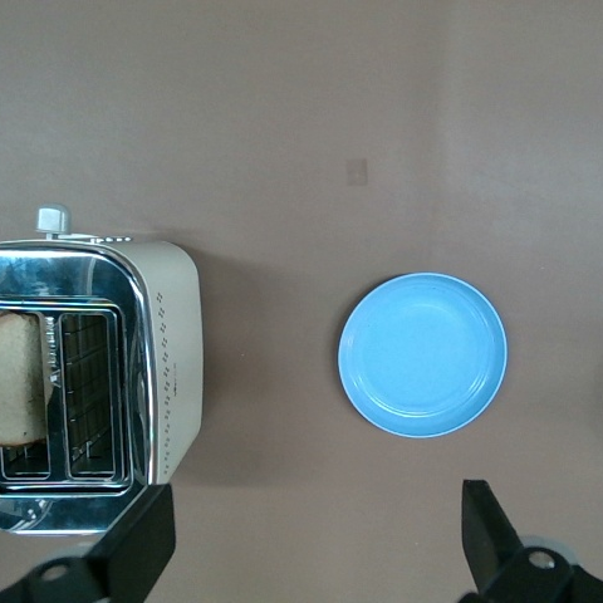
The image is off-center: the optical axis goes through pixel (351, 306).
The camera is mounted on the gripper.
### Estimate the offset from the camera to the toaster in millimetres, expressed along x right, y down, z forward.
(-186, -5, 380)

